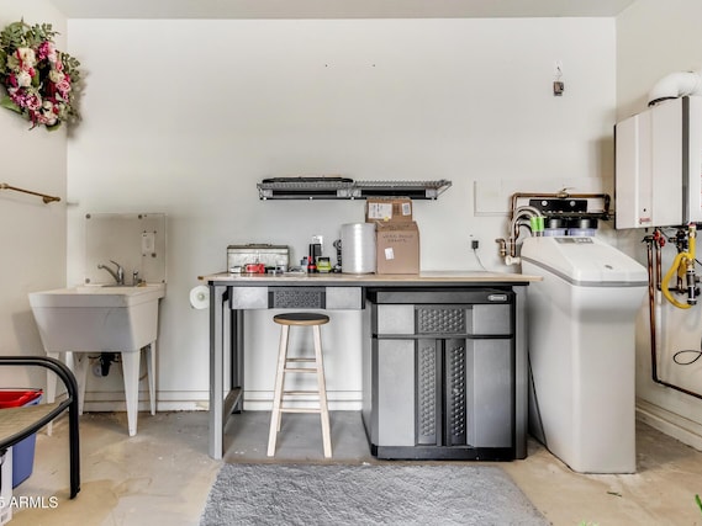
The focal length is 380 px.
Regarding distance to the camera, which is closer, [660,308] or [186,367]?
[660,308]

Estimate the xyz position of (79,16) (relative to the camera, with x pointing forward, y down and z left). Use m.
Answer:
(2.83, -1.80, 1.97)

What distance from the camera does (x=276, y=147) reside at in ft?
9.29

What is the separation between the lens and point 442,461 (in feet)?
6.61

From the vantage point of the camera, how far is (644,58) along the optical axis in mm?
2519

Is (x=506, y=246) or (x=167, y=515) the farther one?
(x=506, y=246)

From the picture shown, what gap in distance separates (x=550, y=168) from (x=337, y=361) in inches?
85.7

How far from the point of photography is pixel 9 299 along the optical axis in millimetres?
2369

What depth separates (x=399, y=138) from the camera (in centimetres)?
282

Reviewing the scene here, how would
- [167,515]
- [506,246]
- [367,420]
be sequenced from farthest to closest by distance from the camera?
[506,246], [367,420], [167,515]

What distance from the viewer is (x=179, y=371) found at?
112 inches

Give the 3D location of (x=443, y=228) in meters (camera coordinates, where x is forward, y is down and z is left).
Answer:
(2.82, -0.26, -0.70)

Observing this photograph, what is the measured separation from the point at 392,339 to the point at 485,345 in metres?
0.50

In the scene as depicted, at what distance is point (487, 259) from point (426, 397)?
127cm

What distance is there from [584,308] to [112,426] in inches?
116

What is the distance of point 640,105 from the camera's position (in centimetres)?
256

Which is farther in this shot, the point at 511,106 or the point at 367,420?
the point at 511,106

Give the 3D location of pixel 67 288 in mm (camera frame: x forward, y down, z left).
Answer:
(2721, 182, 1986)

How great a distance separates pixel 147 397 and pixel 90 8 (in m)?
2.82

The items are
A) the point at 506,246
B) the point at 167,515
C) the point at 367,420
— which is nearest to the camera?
the point at 167,515

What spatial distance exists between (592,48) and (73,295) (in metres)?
3.95

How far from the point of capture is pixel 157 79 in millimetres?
2850

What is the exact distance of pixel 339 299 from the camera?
209 cm
